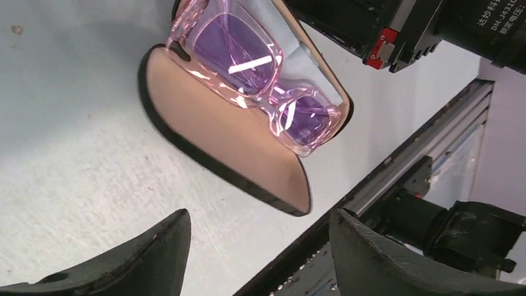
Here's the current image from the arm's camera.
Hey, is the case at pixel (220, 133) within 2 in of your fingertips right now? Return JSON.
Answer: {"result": false}
